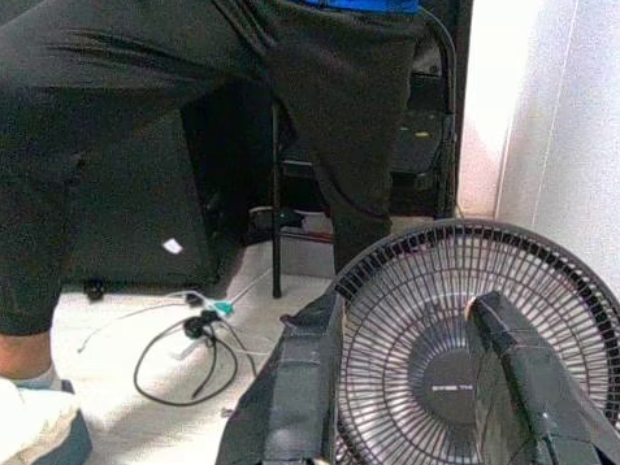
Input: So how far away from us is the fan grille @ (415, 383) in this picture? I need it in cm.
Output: The camera is 54 cm from the fan grille @ (415, 383).
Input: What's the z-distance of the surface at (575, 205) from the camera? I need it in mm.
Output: Estimated at 844 mm.
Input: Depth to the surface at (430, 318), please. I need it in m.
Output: It's about 0.53 m away.
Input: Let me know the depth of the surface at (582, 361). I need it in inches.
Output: About 19 in.
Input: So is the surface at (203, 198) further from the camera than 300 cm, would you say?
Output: No
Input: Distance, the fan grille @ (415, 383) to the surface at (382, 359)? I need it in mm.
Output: About 43 mm.
